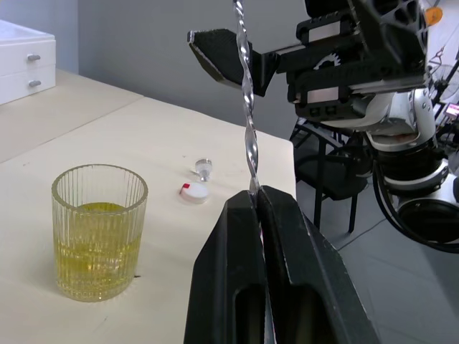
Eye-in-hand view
I'm curious how wide the white cap near (195, 193) is. Report lengths in mm. A rough figure will do. Leave out the unit.
=> 40
What depth would a depth sensor at the camera report for the white cap near (195, 193), in mm? A rough figure will do. Leave out the unit.
=> 395
